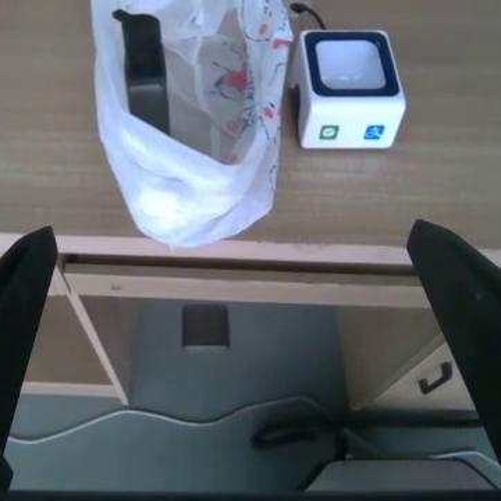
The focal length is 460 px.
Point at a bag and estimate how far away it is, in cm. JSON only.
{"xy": [195, 174], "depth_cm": 32.2}
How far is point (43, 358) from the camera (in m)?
0.980
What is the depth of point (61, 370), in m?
0.967
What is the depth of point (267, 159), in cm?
37.4
